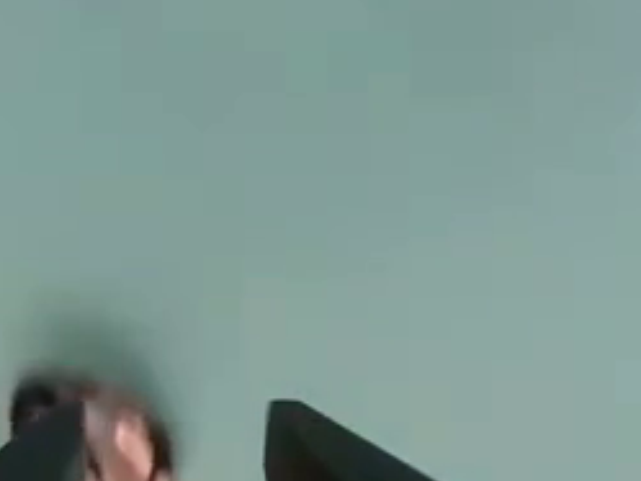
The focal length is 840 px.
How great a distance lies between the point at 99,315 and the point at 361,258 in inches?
2.57

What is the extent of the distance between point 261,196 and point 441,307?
0.158ft

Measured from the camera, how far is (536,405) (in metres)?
0.208

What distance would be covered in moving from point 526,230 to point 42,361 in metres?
0.120

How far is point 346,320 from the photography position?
0.205m

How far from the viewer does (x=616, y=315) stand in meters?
0.204

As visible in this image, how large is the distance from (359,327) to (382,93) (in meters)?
0.054

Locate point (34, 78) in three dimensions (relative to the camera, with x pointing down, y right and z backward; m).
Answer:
(-0.039, -0.067, -0.194)

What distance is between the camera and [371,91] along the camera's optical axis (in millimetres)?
194

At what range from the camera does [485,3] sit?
19.0 cm

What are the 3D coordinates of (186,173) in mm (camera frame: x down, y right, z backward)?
(-16, -32, -198)

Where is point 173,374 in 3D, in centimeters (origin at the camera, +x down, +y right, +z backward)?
(3.4, -3.7, -20.9)

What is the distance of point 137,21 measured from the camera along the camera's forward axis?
0.627 feet

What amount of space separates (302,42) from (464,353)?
8.0cm

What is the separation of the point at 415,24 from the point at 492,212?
0.044 m

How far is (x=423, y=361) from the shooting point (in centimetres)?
20.6

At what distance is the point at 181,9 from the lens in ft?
0.625

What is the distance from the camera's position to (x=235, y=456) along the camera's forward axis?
0.213 metres
